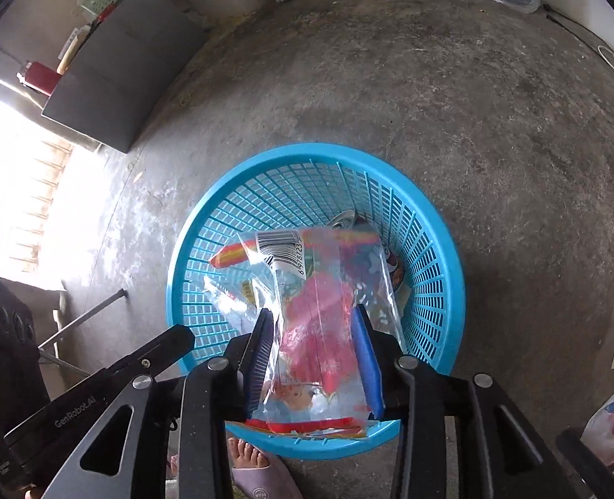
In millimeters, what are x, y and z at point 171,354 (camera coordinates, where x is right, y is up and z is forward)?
(-82, -63, 132)

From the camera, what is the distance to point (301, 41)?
1.713 feet

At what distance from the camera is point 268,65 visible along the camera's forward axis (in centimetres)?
54.2

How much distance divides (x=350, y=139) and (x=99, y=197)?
39.32 inches

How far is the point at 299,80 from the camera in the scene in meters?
0.492

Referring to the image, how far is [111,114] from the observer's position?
0.611 metres

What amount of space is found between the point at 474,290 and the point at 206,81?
0.849 metres

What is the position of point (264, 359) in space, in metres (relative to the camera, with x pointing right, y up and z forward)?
(-0.017, -0.044, 0.097)

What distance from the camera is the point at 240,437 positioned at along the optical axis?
176mm

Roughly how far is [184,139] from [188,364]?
60.3 cm

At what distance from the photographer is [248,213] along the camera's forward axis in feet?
0.852

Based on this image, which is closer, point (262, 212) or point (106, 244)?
point (262, 212)

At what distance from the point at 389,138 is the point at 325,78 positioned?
8.49 inches

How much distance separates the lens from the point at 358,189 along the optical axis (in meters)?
0.213

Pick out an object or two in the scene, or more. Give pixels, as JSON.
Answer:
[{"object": "blue mesh basket", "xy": [313, 152]}, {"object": "grey cabinet", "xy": [114, 65]}, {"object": "pink slipper", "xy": [262, 483]}, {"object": "red-printed clear bag", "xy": [313, 277]}]

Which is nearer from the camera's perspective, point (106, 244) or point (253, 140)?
point (253, 140)

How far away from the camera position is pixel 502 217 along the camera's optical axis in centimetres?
30.8
